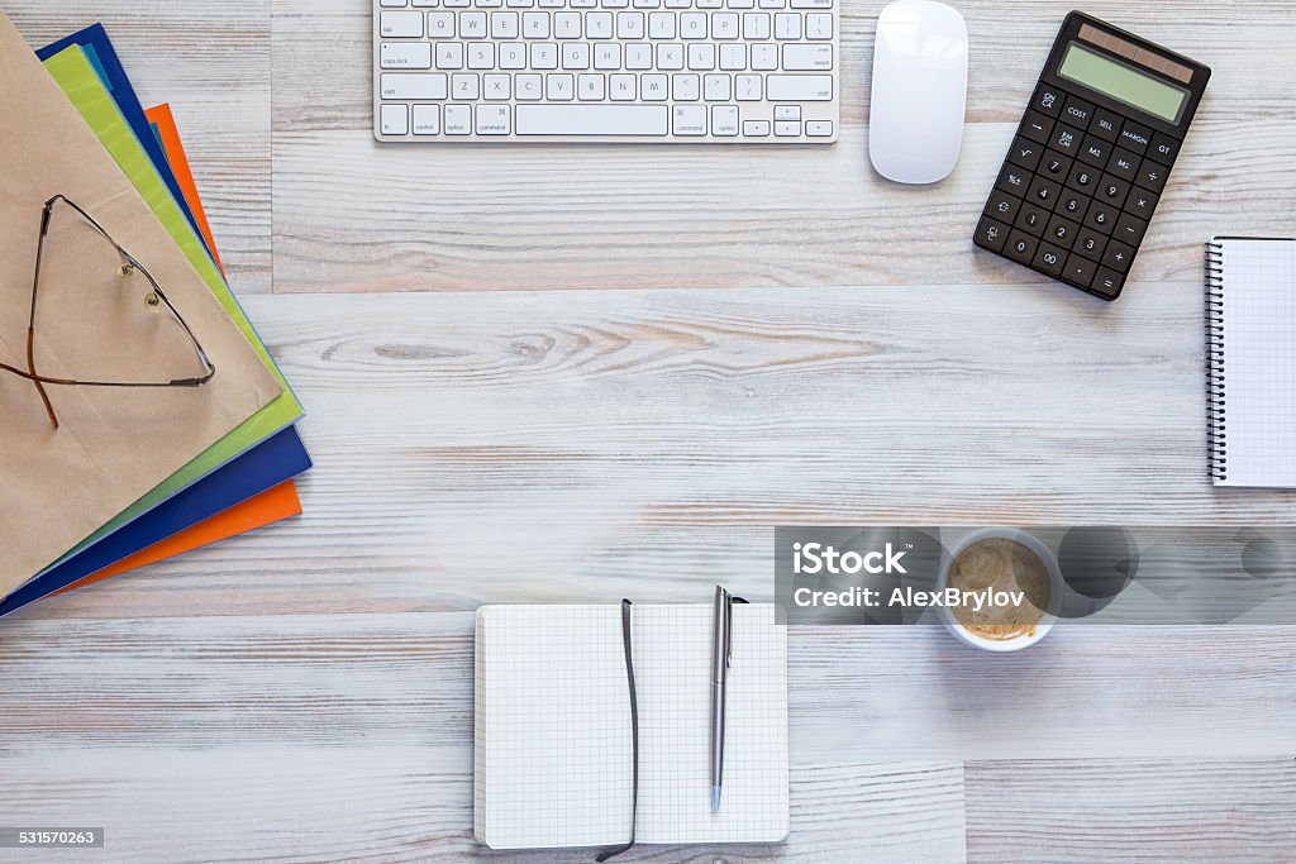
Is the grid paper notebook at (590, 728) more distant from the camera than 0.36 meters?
yes
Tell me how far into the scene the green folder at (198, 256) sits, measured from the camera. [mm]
roughly 850 millimeters
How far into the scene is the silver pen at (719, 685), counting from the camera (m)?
roughly 0.847 meters
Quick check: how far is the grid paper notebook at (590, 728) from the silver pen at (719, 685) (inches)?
roughly 3.2 inches
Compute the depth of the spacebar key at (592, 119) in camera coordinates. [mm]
roughly 862 millimeters
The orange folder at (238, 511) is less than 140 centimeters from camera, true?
yes
